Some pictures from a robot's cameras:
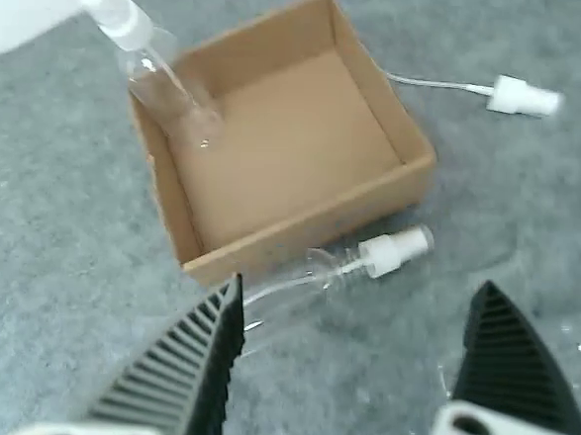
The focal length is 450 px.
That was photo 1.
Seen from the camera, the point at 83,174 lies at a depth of 14 inches.
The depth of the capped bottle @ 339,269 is 11 inches.
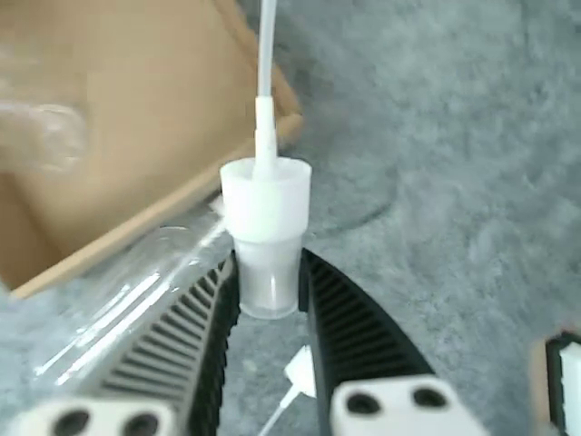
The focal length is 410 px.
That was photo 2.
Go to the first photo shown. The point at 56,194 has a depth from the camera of 14 inches.
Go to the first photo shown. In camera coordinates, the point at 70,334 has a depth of 12 inches.
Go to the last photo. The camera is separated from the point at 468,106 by 8 inches.
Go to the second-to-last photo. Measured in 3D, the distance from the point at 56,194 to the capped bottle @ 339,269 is 9 inches.
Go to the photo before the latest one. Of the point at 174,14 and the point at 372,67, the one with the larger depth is the point at 174,14.
